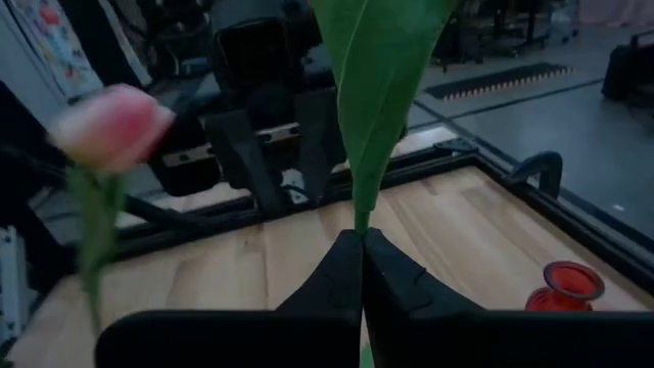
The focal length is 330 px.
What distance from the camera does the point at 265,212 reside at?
0.559m

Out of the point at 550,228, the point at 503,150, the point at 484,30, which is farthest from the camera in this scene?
the point at 484,30

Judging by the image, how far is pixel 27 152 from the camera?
0.454 meters

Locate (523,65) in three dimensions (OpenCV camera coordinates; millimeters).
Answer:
(2072, -1284, 3537)

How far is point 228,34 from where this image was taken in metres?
0.207

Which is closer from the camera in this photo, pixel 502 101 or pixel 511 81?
pixel 502 101

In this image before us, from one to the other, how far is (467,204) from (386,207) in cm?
12.1

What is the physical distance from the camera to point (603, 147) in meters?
2.007

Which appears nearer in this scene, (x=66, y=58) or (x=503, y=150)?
(x=503, y=150)

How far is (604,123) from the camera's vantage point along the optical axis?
224.3cm

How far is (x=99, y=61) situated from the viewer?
13.181 ft

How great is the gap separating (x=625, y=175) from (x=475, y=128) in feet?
3.245

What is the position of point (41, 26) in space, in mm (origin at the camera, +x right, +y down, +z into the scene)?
(-2917, -1614, 3339)

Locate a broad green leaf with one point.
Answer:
(373, 113)

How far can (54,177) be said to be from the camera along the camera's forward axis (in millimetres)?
459

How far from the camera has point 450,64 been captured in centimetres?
406.7

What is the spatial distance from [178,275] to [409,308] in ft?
1.631

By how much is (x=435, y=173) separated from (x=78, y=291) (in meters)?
0.598
